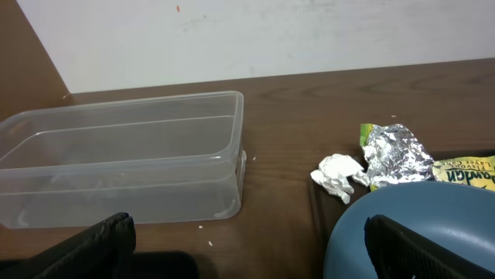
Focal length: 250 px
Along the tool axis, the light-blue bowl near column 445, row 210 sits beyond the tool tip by 10.0 cm.
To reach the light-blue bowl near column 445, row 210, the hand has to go right.
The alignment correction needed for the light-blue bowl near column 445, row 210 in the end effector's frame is 17.5 cm right and 8.1 cm down.
